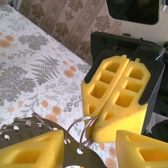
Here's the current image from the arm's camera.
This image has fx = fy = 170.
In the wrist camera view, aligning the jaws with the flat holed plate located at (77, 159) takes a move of 0.008 m left and 0.015 m down.
